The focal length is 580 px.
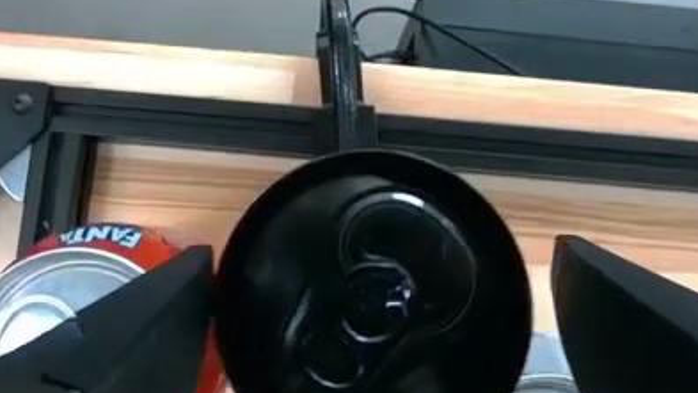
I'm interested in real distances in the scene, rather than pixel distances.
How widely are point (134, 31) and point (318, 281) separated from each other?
1116 mm

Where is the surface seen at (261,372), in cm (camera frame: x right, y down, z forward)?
(-1.6, 3.1, 10.3)

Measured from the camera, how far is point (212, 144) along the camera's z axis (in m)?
0.241

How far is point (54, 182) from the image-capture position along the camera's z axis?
0.761ft

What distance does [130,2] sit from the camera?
1089 millimetres

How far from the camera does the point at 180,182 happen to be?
25.0 cm

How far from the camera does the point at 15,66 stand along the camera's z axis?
24.4 centimetres

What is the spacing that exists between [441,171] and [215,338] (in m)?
0.051

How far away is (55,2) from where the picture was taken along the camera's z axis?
107.8cm

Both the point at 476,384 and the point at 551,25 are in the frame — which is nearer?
the point at 476,384

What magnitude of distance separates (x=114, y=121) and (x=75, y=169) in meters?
0.026

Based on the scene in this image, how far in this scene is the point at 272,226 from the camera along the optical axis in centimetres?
10.6

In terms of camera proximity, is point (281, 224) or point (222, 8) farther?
point (222, 8)

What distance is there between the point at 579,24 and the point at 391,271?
0.647 meters

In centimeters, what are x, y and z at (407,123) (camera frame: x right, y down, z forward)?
(2.4, -3.0, 23.9)

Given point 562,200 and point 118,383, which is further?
point 562,200

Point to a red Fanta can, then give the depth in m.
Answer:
(107, 242), 0.134 m

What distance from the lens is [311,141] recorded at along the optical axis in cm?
23.8
